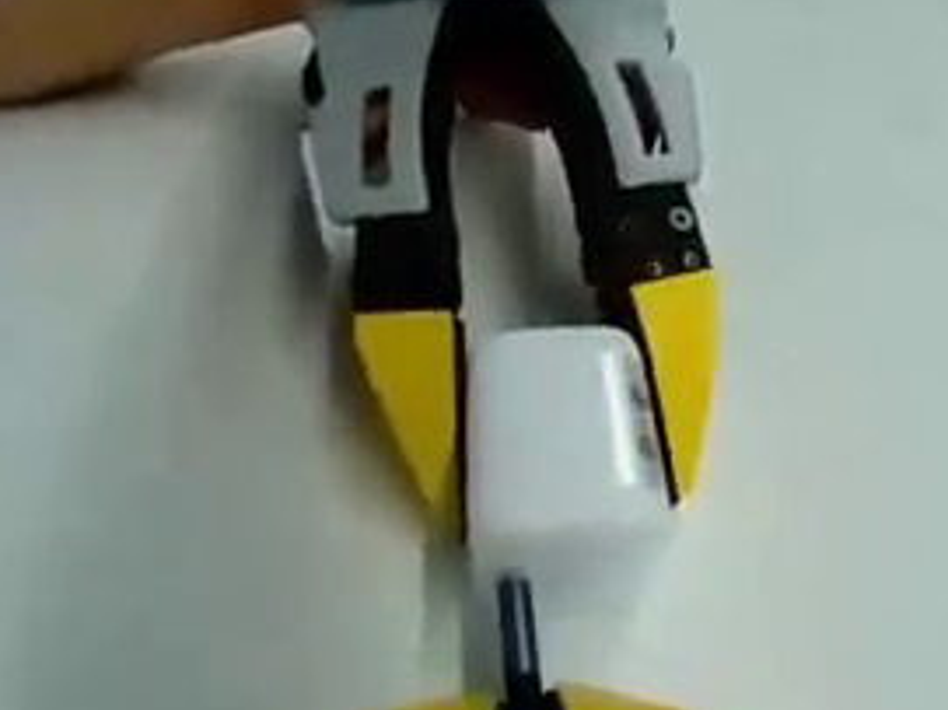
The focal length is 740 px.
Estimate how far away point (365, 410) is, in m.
0.180
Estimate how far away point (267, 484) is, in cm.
16.4
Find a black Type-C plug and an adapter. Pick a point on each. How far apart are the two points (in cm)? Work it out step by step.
Black Type-C plug: at (512, 624), depth ≈ 13.0 cm
Adapter: at (561, 449), depth ≈ 13.6 cm
Difference in the image plane ≈ 3.3 cm
Depth difference = 13.6 - 13.0 = 0.6 cm
Straight-line distance = √(difference in the image plane² + depth difference²) = √(3.3² + 0.6²) = 3.4 cm
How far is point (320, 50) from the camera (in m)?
0.159
